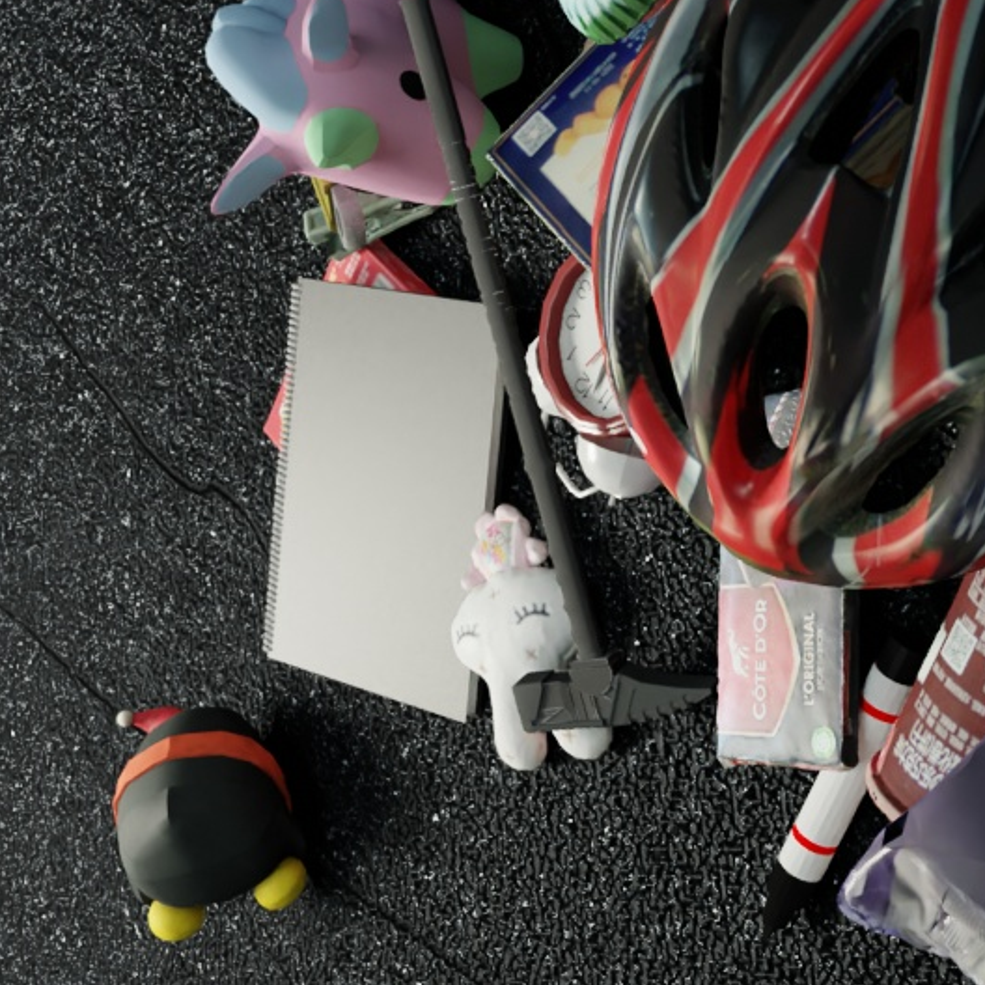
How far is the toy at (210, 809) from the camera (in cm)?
95.0
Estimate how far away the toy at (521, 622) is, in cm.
80.6
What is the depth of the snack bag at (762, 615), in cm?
69.6
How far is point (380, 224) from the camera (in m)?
0.892
